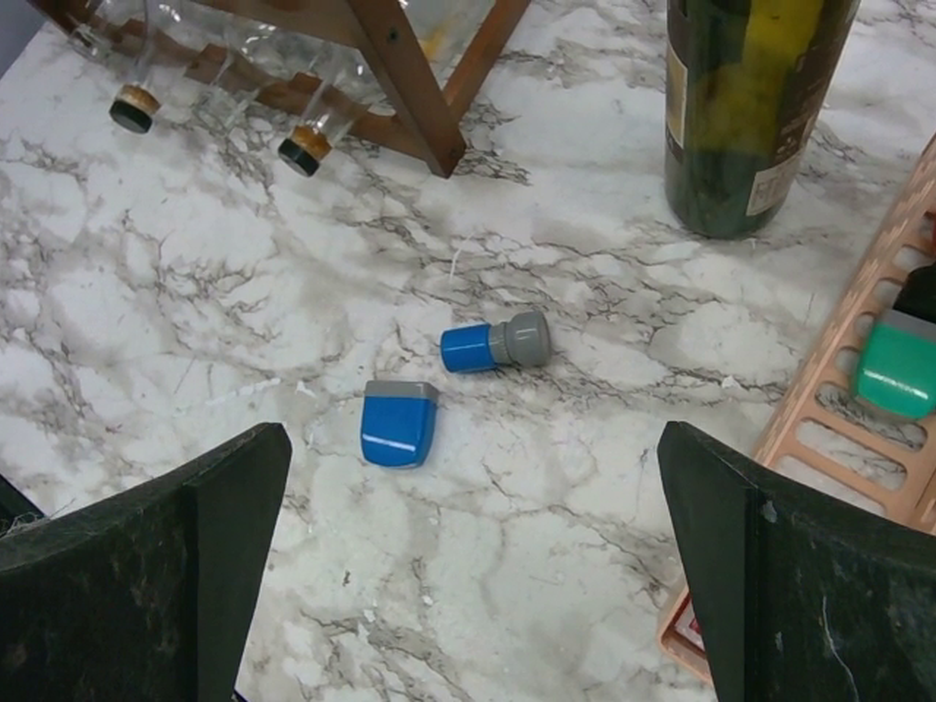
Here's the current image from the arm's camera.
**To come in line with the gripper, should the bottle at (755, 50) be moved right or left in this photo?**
left

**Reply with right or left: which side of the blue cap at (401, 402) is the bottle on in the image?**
right

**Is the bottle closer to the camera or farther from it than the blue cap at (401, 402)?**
closer

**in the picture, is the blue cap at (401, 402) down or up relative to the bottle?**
down

